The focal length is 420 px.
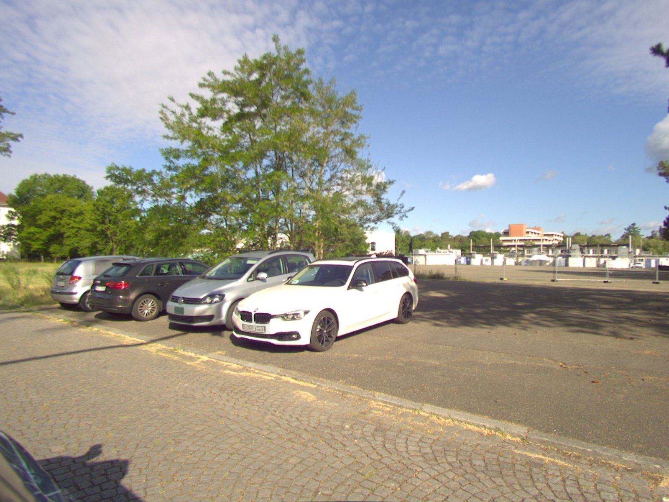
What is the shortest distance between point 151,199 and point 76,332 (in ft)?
28.6

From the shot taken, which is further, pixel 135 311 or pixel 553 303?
pixel 553 303

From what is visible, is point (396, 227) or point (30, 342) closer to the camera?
point (30, 342)

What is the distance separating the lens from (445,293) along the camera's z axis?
14.7m

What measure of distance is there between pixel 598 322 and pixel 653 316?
1.67 m

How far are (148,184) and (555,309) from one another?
1451cm

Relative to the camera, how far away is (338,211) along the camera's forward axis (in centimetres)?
1758

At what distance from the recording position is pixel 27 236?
67.0m

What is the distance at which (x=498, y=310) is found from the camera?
10.5 metres

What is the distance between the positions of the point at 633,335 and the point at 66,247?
80148mm

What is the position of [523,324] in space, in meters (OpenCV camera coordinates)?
(3.94, 1.49, 8.54)

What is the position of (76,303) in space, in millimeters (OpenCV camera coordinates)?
(-6834, 1335, 11343)

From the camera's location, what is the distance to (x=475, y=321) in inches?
355

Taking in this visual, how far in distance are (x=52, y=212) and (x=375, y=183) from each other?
6908 centimetres

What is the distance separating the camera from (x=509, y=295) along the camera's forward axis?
1408cm

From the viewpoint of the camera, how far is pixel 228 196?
15.5 meters

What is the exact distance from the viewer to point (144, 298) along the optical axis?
9.93 metres

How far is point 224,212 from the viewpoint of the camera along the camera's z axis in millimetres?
16963

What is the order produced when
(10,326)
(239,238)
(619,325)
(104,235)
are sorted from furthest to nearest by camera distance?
(104,235) → (239,238) → (10,326) → (619,325)

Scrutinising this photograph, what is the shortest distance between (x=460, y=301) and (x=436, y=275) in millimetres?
18623

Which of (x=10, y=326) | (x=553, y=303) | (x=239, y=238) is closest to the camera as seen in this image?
(x=10, y=326)

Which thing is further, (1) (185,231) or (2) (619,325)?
(1) (185,231)

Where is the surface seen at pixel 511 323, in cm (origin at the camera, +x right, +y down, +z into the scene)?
(373, 149, 864)
